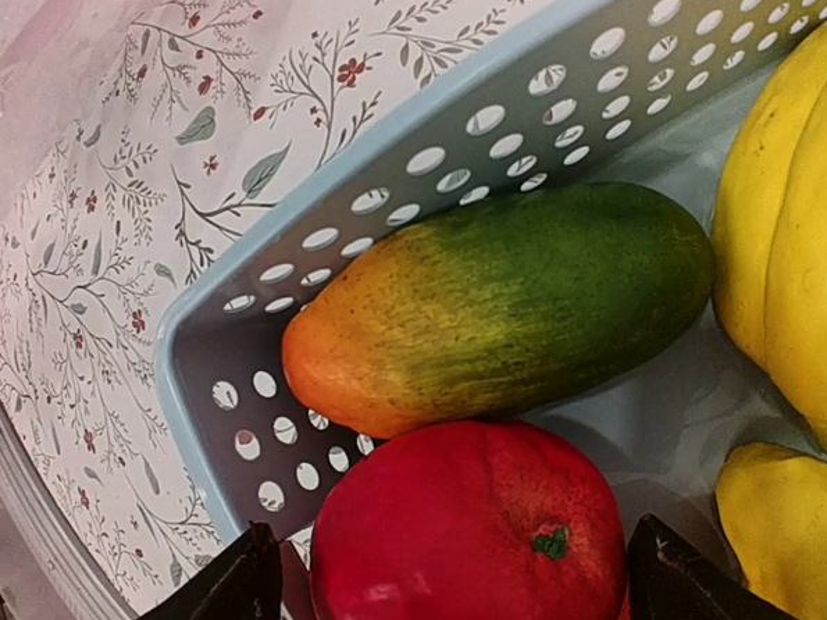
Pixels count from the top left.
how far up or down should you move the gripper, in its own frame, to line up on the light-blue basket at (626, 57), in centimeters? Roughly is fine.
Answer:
Up by 10cm.
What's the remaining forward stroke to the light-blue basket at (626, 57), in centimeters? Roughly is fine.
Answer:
Approx. 4cm.
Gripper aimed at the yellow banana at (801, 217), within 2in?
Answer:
No.
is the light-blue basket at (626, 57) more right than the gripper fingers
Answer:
Yes.
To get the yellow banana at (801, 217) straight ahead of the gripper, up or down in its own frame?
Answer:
Up.
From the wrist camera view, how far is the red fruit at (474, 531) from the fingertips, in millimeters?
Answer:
Approx. 18mm.
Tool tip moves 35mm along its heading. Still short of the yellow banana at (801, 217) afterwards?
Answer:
No.
